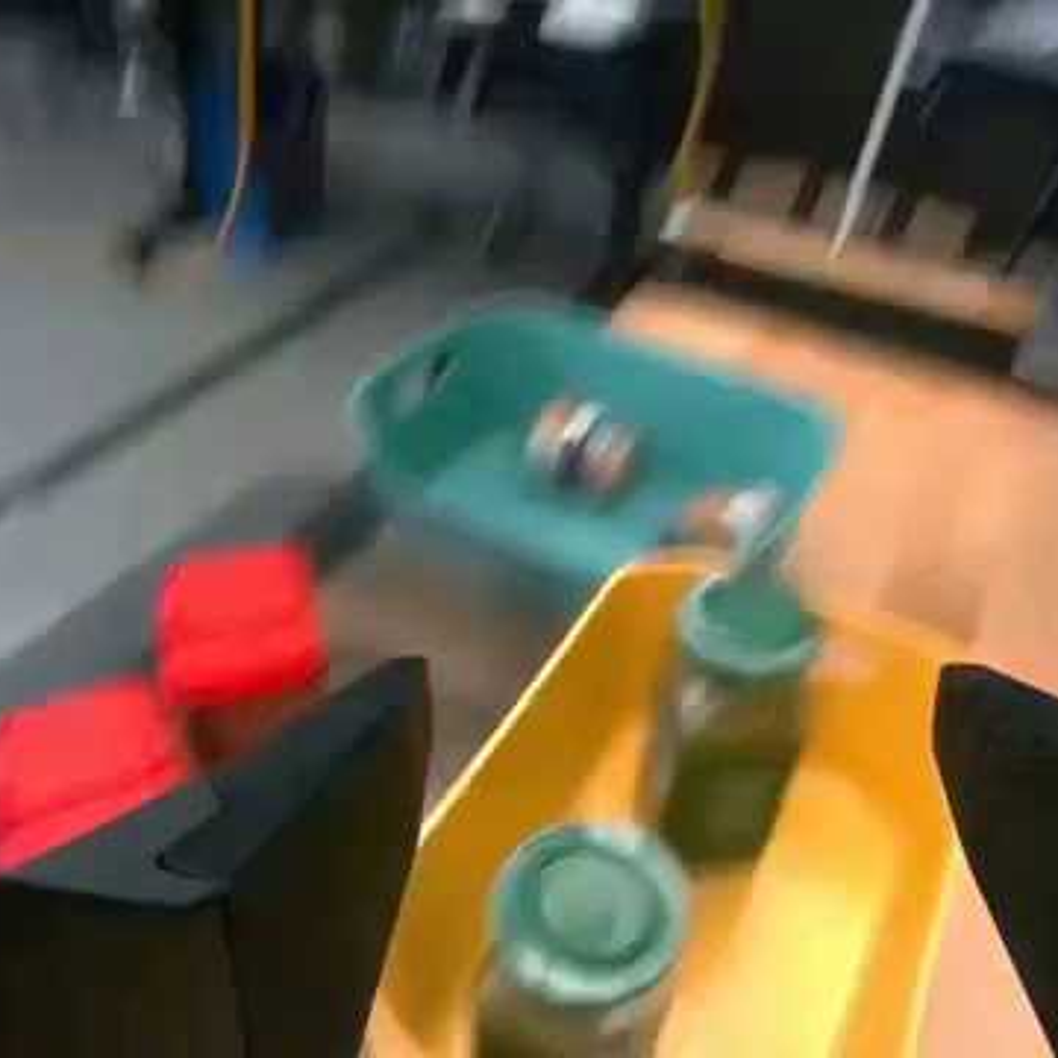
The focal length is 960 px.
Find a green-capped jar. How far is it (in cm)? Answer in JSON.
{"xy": [595, 883], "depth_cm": 22.5}
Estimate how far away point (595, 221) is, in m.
2.937
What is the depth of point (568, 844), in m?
0.231
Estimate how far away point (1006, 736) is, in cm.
8.9
